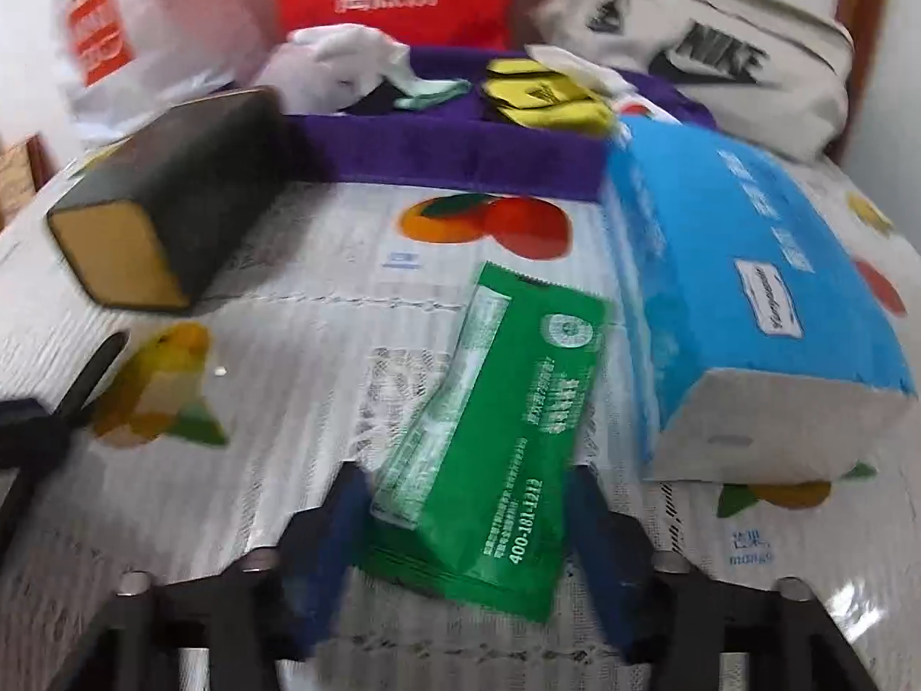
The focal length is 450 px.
Could a parallel gripper set to 10 centimetres close around the green packet at pixel <501, 441>? Return a boolean.
true
Which one is less deep in the scene, the green packet at pixel <501, 441> or the blue tissue pack at pixel <748, 303>?
the blue tissue pack
